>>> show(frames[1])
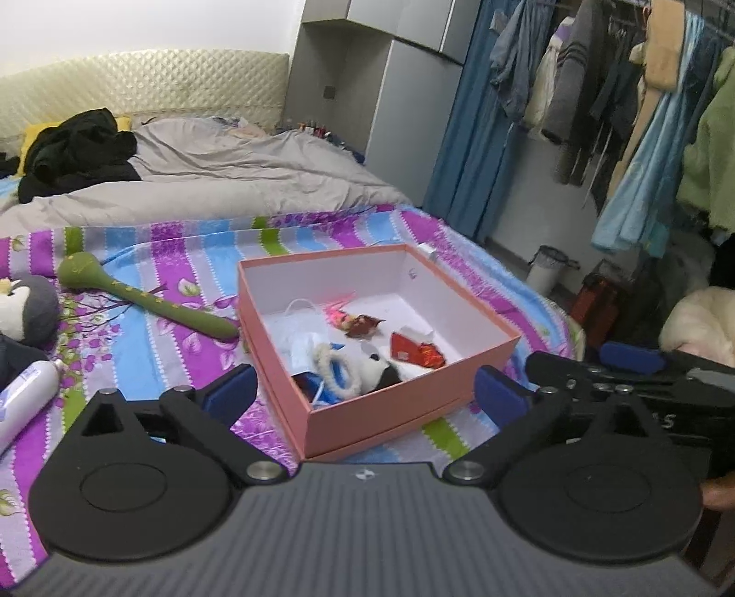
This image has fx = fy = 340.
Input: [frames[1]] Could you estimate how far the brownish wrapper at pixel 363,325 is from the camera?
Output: ~59.5 cm
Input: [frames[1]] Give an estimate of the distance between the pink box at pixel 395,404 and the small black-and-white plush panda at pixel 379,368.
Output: ~9.0 cm
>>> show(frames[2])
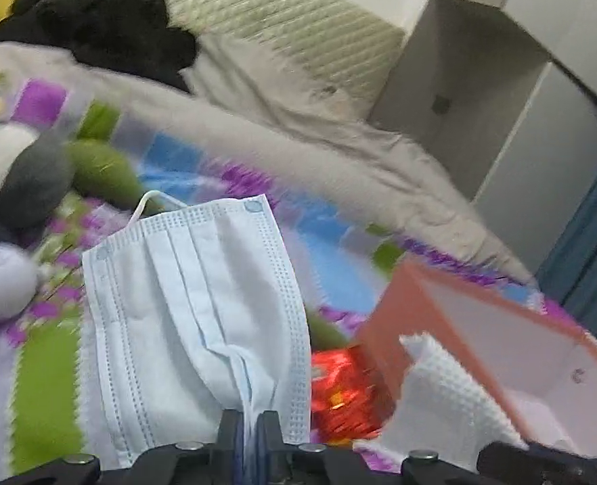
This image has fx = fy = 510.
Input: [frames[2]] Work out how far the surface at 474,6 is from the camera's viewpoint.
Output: ~192.6 cm
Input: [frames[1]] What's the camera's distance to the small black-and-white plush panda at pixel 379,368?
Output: ~46.6 cm
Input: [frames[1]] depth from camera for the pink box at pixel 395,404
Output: ~38.1 cm
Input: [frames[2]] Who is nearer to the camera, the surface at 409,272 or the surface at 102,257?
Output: the surface at 102,257
